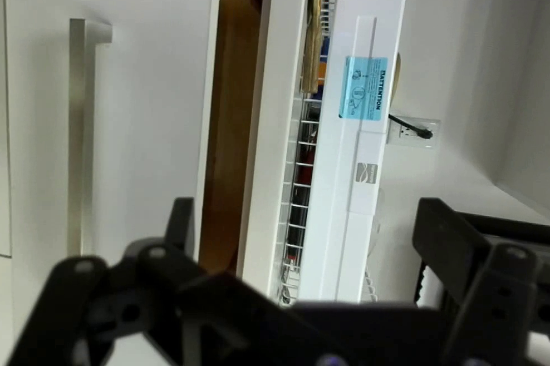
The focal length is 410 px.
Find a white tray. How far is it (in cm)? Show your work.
Location: (347, 160)
Edge pixels: (317, 139), (385, 148)
Size in pixels = sqrt((385 - 317)**2 + (148 - 139)**2) = 69 px
Actual size ~ 10.2 cm
Distance from the camera = focal length * actual size / size in pixels = 410 * 10.2 / 69 = 60.6 cm
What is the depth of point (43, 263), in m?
0.67
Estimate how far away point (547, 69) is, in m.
0.96
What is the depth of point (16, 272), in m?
0.69
